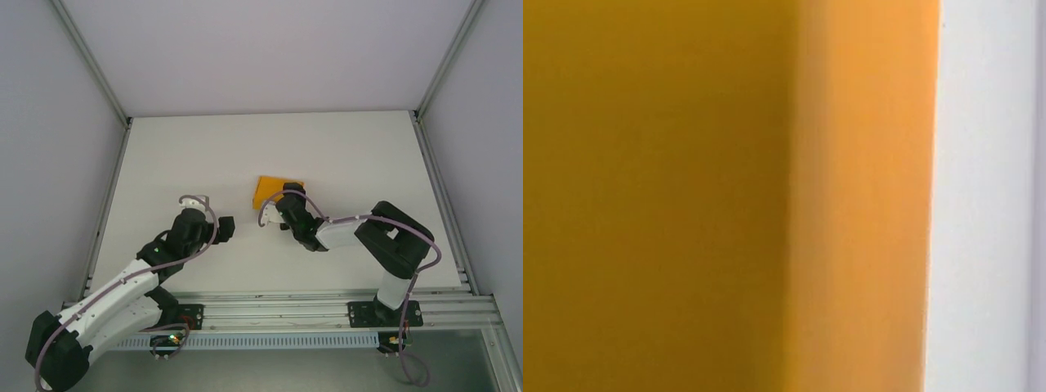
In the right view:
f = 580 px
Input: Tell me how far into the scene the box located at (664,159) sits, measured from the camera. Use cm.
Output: 6.1 cm.
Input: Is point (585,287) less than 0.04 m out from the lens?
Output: No.
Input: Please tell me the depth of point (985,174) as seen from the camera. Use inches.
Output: 13.9 in.
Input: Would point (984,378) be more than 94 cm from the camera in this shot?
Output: No.
